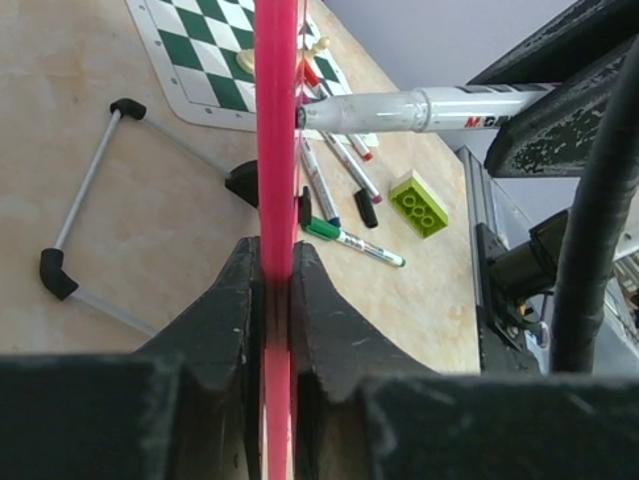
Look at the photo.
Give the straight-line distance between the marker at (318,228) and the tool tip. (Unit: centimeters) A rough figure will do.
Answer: 32 centimeters
